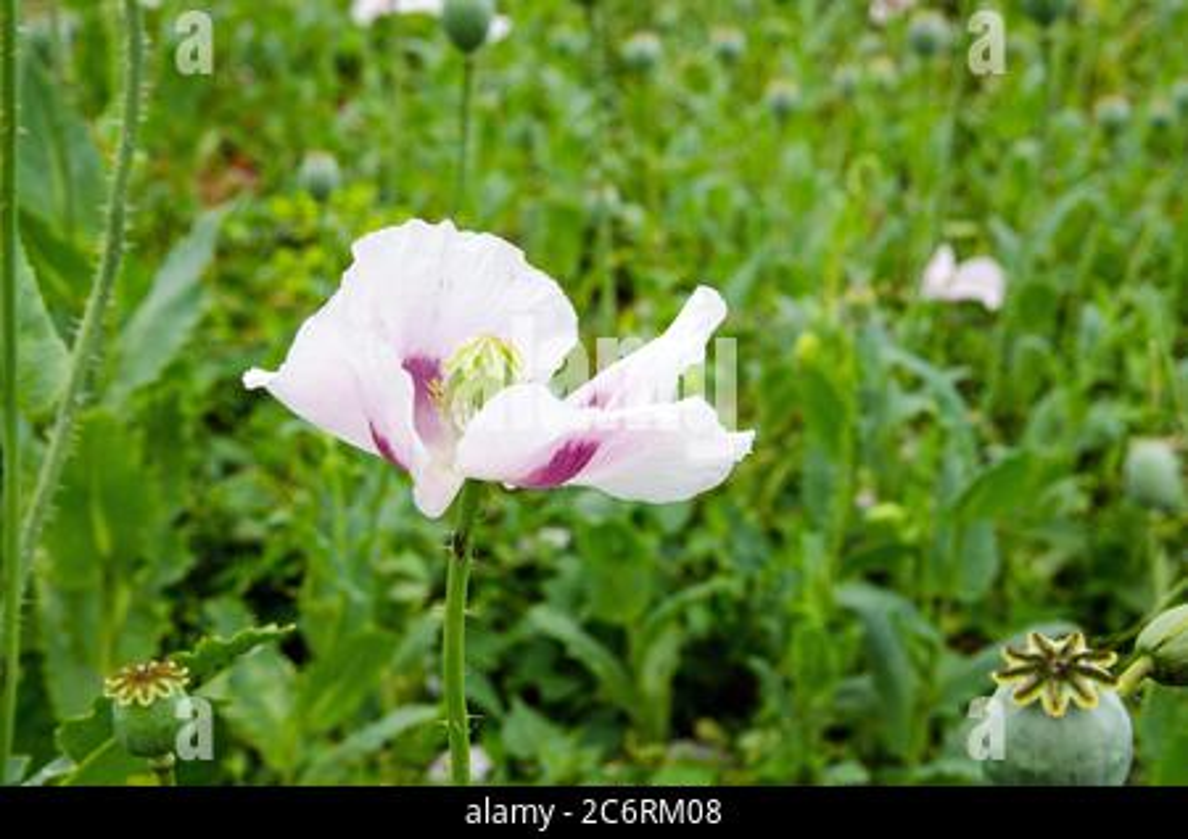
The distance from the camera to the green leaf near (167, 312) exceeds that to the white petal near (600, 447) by 492 millimetres.
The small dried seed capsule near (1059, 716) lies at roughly 593 millimetres from the camera.
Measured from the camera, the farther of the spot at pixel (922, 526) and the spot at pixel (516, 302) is the spot at pixel (922, 526).
